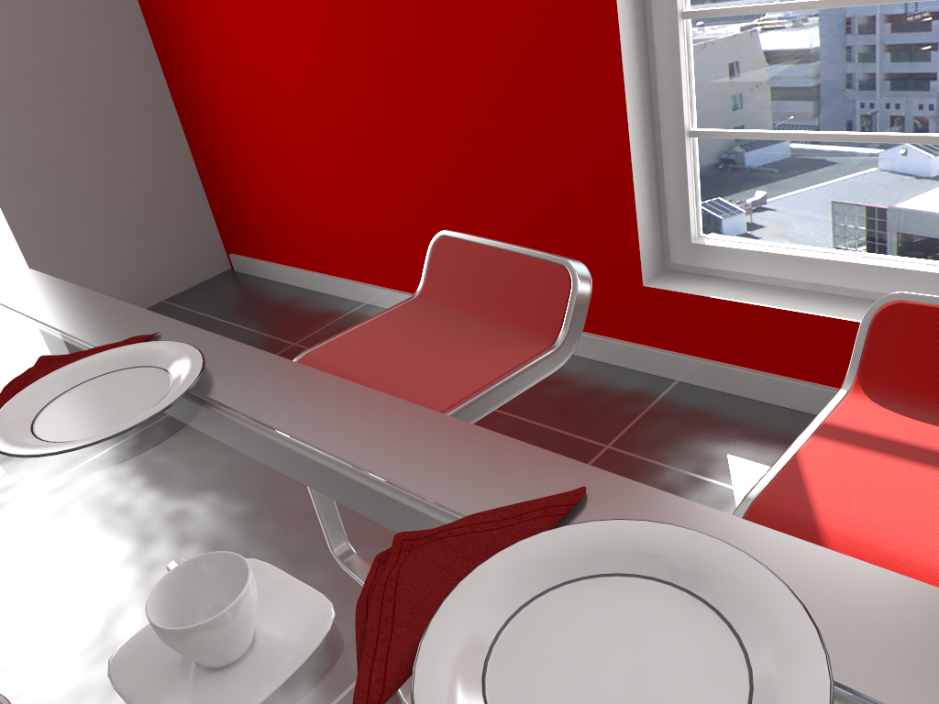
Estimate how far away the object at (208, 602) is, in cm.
49.5
